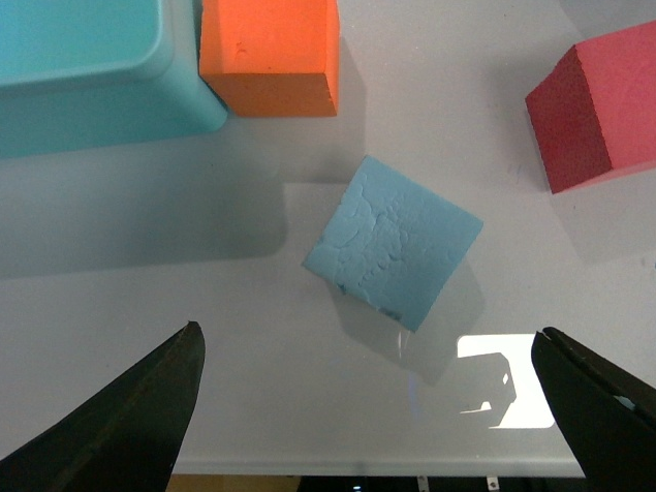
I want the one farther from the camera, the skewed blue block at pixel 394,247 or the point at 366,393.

point at 366,393

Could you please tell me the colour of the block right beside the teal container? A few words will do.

Bright orange

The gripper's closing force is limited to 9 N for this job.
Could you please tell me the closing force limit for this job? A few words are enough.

9 N

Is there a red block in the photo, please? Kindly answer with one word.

Yes

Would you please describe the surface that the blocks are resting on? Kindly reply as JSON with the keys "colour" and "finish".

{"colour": "light grey", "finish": "smooth and slightly shiny"}

